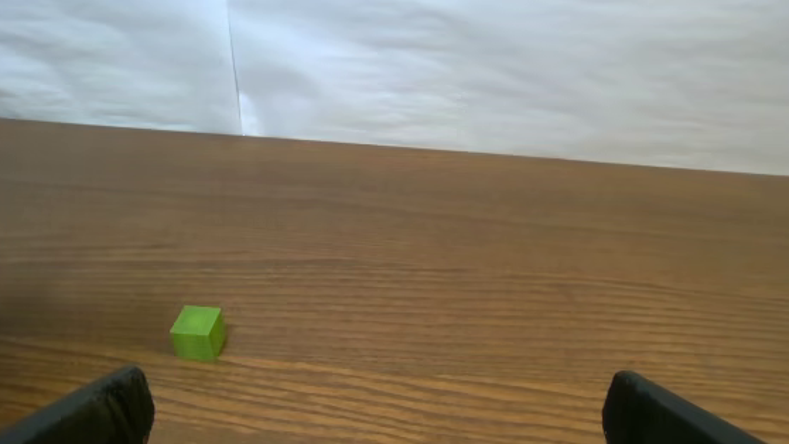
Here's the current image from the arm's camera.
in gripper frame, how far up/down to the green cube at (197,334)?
Go 4.8 inches down.

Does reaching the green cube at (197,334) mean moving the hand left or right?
left

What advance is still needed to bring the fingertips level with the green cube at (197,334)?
6.8 inches ahead.

